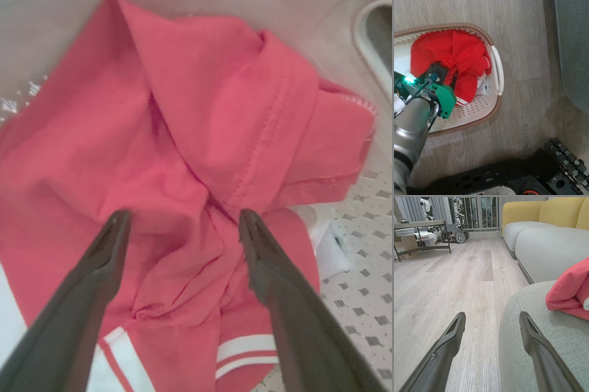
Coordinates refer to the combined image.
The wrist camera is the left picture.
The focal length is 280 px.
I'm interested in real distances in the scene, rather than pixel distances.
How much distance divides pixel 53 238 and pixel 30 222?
0.043ft

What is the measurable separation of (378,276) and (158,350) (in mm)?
138

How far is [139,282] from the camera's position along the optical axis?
0.456 ft

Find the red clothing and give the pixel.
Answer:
[172, 131]

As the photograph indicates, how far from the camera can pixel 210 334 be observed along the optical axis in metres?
0.16

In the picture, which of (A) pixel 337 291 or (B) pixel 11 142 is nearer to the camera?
(B) pixel 11 142

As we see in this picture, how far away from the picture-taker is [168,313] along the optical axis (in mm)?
144

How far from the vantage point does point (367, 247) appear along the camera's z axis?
7.03 inches

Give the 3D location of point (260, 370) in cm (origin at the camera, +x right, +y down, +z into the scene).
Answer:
(4.1, 11.3, 18.3)

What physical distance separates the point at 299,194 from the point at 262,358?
0.373ft

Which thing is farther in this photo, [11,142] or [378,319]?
[378,319]

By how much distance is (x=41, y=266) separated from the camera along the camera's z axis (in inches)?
5.54

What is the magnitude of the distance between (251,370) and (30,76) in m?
0.20

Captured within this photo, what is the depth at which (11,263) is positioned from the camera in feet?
0.47

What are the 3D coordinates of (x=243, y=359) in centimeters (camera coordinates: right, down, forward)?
(3.0, 10.4, 18.1)

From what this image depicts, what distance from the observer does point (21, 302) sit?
0.483ft

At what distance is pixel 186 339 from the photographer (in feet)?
0.51
